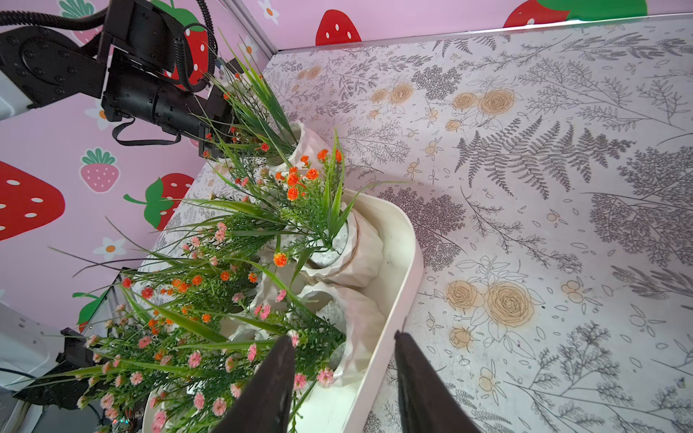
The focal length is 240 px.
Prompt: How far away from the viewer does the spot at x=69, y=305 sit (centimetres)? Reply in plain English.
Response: The spot at x=69, y=305 sits 61.2 cm from the camera.

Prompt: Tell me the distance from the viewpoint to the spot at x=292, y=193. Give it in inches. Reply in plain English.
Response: The spot at x=292, y=193 sits 6.8 in from the camera.

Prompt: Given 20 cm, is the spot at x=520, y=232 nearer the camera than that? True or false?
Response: false

